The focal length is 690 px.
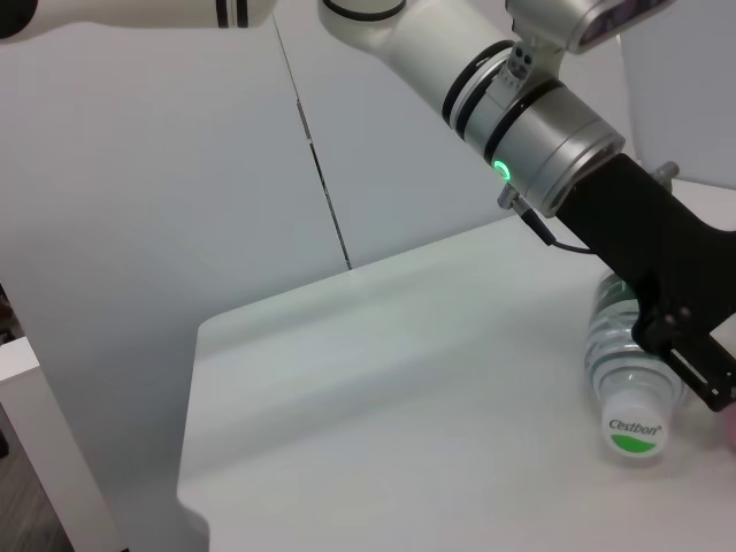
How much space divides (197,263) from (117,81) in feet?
0.72

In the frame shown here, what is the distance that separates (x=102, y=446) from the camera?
88.9 centimetres

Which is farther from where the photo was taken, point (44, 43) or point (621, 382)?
point (44, 43)

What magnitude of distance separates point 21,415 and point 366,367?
1.32 metres

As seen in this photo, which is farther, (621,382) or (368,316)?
(368,316)

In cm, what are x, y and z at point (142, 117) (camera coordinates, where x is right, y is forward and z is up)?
(-25.8, 77.6, 17.7)

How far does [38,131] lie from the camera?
2.489ft

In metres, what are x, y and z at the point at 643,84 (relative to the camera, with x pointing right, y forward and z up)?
(0.320, 0.840, 0.231)

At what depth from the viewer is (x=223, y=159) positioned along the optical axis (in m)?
0.81

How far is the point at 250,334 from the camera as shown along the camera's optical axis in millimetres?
749

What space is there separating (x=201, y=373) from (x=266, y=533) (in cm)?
29.7

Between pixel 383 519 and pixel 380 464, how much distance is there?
5.5 cm

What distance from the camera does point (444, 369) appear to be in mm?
541

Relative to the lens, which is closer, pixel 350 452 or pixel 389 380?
pixel 350 452

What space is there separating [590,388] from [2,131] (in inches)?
25.80

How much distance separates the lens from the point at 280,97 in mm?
797

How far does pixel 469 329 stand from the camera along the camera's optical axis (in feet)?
1.96

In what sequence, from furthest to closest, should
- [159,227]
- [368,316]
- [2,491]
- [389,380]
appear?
[2,491] > [159,227] > [368,316] > [389,380]

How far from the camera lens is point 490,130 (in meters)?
0.39

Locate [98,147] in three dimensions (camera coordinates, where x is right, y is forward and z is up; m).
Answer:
(-0.306, 0.776, 0.144)

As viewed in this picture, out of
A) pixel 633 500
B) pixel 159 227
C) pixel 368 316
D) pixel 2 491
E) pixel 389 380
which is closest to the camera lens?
pixel 633 500

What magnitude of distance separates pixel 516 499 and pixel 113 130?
0.61 metres

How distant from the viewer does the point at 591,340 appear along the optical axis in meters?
0.42
